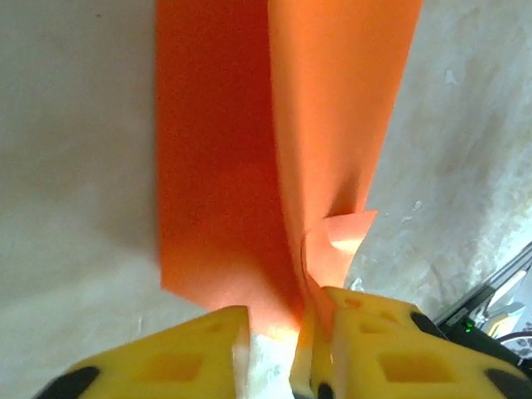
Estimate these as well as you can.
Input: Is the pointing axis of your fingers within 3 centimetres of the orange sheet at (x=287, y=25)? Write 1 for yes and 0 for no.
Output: 0
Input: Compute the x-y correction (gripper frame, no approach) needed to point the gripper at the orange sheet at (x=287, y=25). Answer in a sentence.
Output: In the gripper's frame, pointing the fingers straight at the orange sheet at (x=287, y=25) calls for a shift of 0.1 centimetres left and 6.1 centimetres up.
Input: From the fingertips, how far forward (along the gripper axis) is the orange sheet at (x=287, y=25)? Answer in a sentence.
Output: Only counting the approach direction, the orange sheet at (x=287, y=25) is forward of the fingertip plane by 4.5 centimetres.
